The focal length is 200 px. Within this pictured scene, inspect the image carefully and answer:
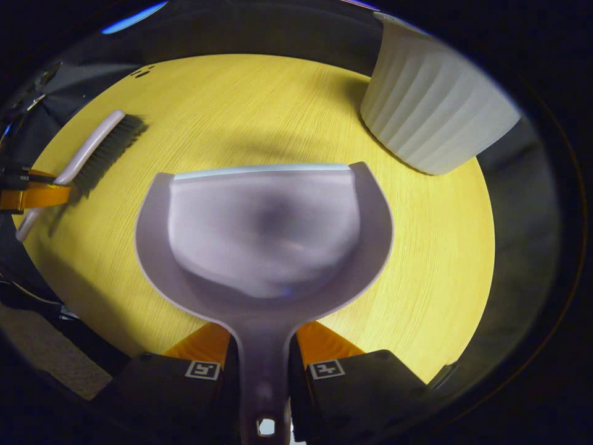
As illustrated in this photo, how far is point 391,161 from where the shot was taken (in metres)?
0.222

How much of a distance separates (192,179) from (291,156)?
10.6cm

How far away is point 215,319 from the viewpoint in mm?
102

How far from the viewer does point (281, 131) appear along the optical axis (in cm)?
21.2

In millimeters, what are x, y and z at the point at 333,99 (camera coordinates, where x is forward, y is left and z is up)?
(255, -69, 219)

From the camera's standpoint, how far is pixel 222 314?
114mm

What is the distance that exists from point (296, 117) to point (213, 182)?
14.8 cm

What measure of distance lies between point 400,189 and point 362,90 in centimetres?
25.4

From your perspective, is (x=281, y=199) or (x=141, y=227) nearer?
(x=141, y=227)

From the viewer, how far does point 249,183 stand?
17.6 cm

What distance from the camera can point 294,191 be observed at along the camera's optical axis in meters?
0.181

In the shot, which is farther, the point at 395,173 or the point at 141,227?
the point at 395,173

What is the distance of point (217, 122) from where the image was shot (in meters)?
0.207

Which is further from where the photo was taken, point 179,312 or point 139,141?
point 139,141

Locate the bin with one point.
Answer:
[433, 111]

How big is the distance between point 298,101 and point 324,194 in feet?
0.592

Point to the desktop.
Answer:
(433, 247)

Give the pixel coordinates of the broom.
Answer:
(94,154)

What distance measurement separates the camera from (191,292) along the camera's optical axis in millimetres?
131

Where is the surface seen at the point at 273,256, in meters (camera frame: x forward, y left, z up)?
(0.166, 0.019, -0.033)
